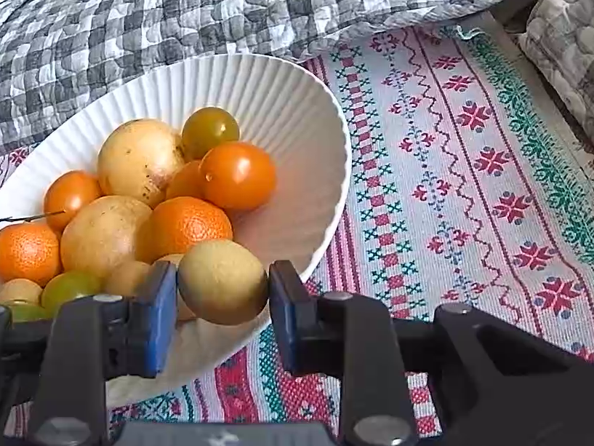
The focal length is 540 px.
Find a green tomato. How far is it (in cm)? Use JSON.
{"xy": [207, 129], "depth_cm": 26.5}
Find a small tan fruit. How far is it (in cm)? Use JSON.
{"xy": [138, 161], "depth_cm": 26.8}
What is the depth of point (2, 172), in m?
0.397
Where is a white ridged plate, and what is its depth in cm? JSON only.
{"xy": [283, 109], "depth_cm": 26.5}
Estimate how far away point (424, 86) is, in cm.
27.9
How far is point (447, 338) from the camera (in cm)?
8.0
